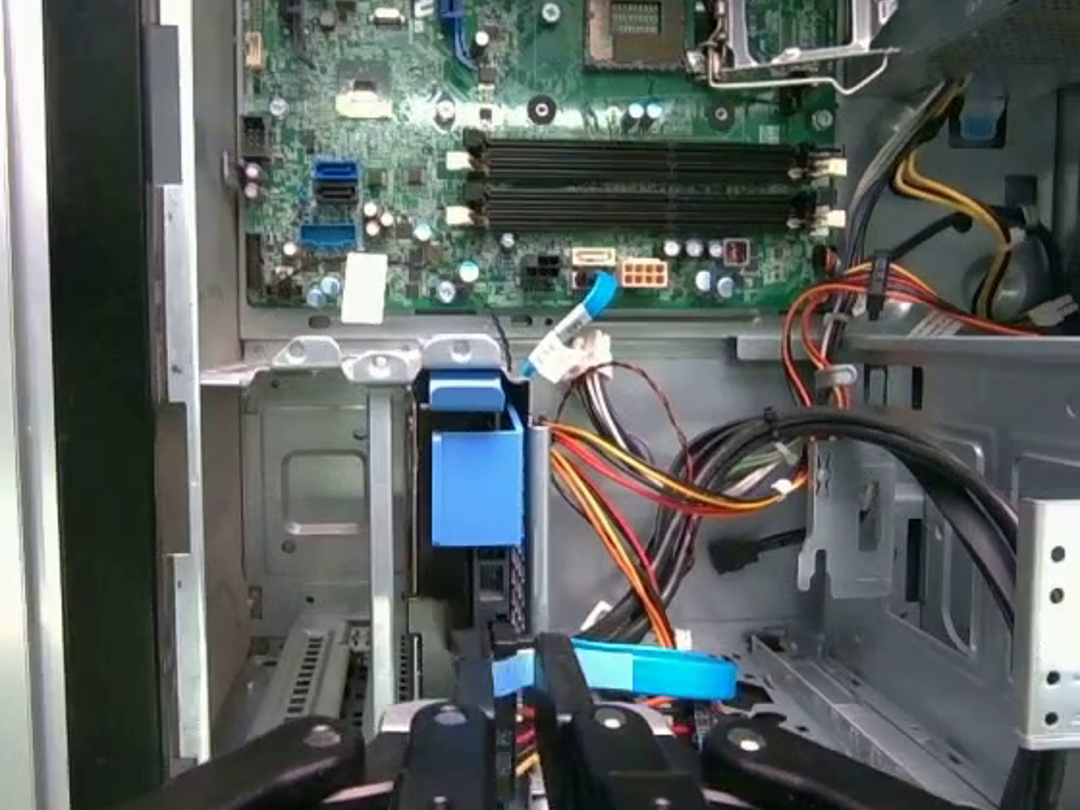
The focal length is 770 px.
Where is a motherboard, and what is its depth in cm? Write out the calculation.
Pixel: (477, 99)
Edge pixels: (242, 107), (834, 107)
Size in pixels = 834 - 242 = 592 px
Real size ~ 24.3 cm
Depth = focal length * real size / size in pixels = 770 * 24.3 / 592 = 31.6 cm
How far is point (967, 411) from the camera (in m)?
0.246
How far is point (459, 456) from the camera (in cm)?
17.2
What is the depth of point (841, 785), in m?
0.092
